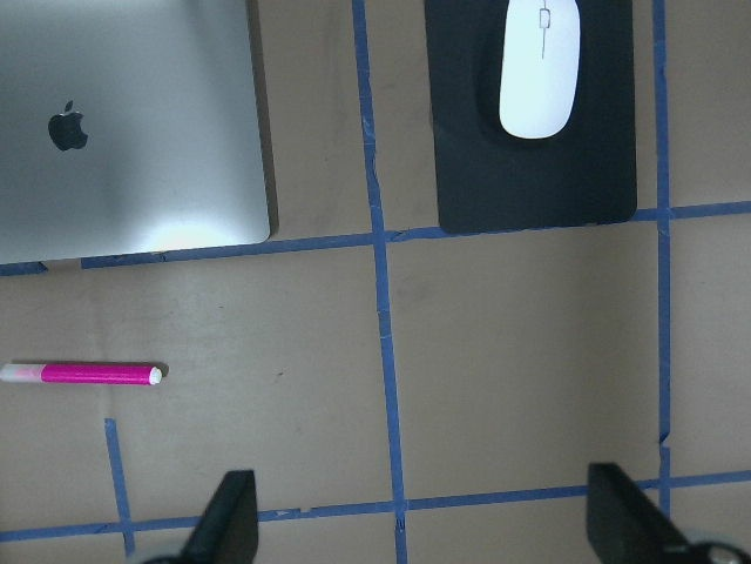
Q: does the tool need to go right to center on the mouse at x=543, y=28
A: yes
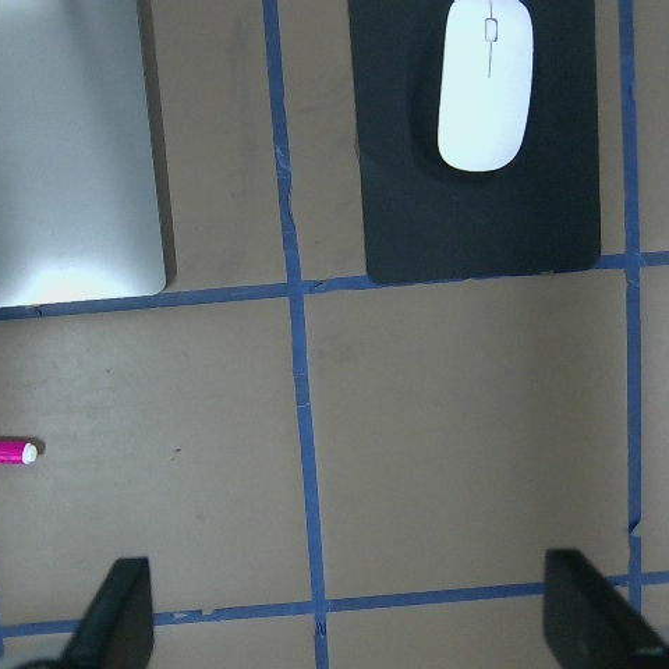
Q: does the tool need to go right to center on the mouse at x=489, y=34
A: yes
